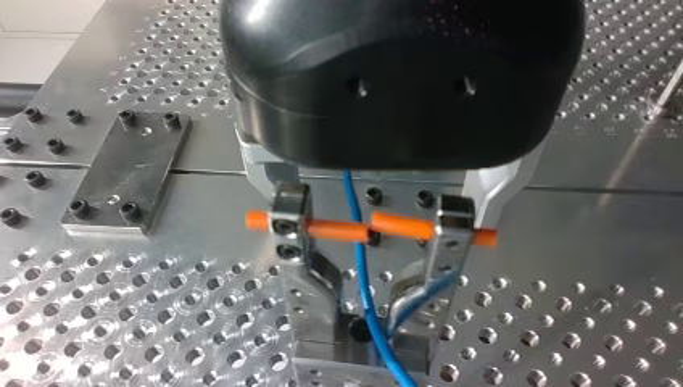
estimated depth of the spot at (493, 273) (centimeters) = 26.2
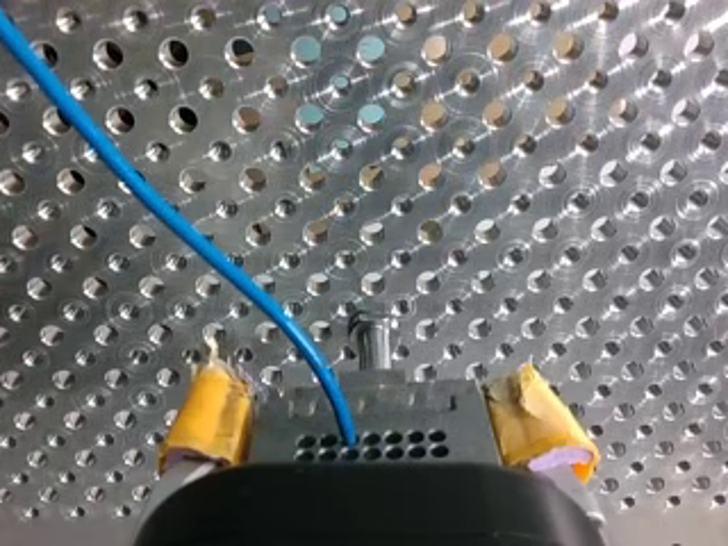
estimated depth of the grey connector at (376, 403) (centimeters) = 13.0
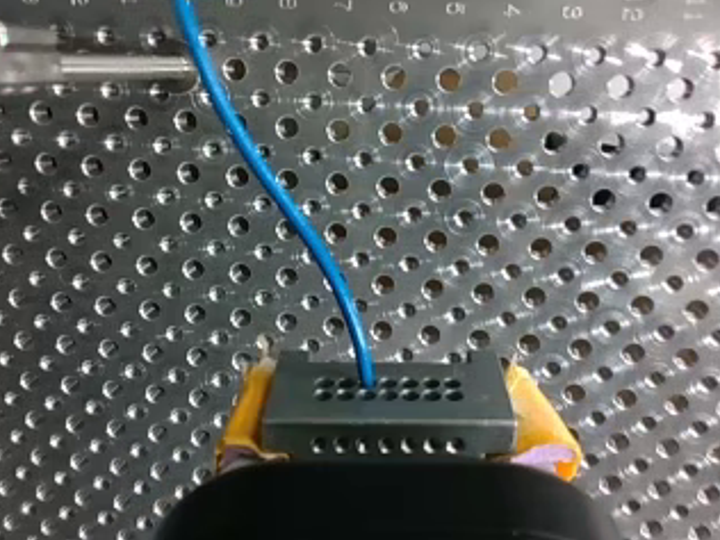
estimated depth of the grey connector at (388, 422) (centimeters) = 11.5
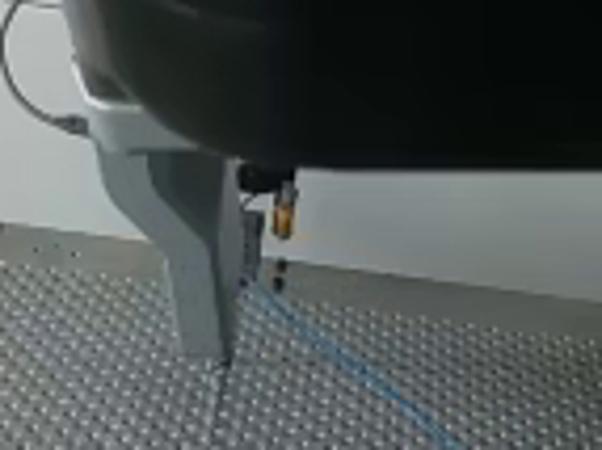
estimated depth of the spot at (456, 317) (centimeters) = 103.6
